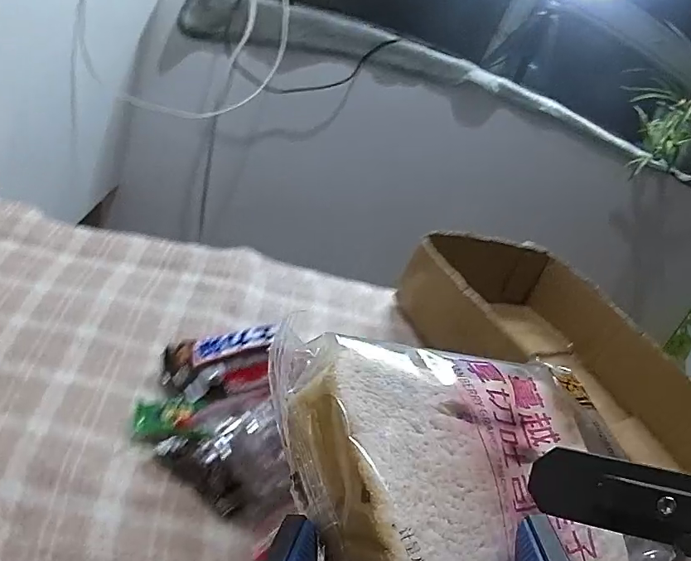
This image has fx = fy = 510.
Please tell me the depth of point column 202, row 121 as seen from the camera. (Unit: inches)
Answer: 28.6 in
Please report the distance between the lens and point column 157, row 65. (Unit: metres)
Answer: 0.680 m
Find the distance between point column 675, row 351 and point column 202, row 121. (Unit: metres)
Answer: 0.999 m
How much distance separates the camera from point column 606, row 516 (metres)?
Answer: 0.105 m
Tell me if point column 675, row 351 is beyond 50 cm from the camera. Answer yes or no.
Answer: yes
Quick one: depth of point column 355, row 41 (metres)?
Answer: 0.675 m
